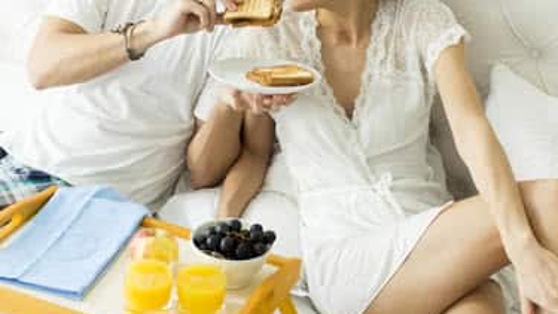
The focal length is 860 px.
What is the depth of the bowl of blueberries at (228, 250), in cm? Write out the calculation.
Opposite edges: (191, 240), (275, 240)
Real size ≈ 14.7 cm
Size in the image = 275 - 191 = 84 px
Distance from the camera = focal length · real size / size in the image = 860 · 14.7 / 84 = 150.5 cm
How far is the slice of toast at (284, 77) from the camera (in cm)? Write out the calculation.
Opposite edges: (246, 75), (315, 75)
Real size ≈ 13.7 cm
Size in the image = 315 - 246 = 69 px
Distance from the camera = focal length · real size / size in the image = 860 · 13.7 / 69 = 170.8 cm
